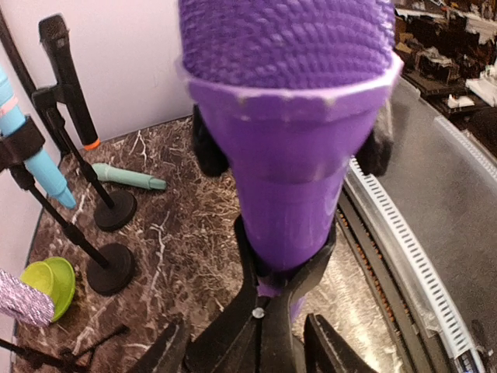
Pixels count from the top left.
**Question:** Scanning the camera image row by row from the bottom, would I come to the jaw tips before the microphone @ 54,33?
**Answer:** Yes.

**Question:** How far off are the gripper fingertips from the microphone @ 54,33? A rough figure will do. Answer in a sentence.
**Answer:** The distance from the fingertips to the microphone @ 54,33 is 0.42m.

